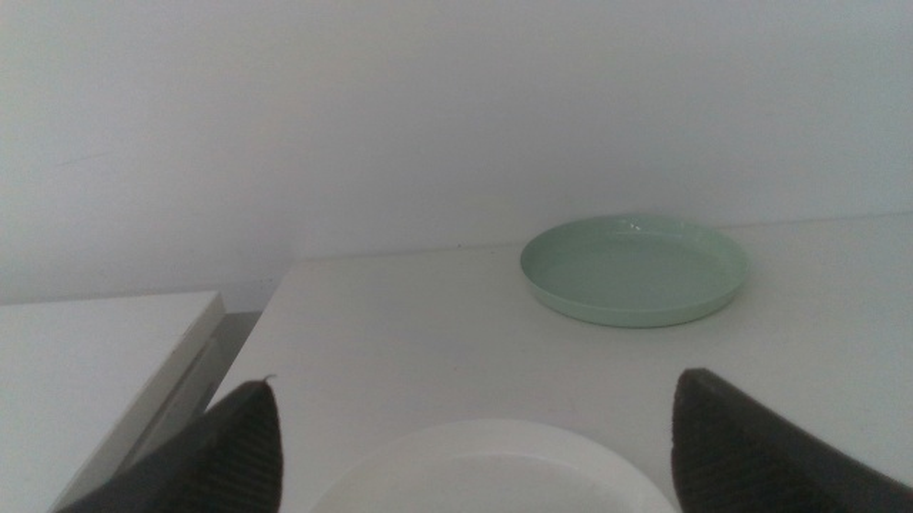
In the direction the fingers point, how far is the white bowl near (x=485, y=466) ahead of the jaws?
19.8 cm

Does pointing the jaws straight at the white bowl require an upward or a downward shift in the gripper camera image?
down

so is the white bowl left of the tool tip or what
no

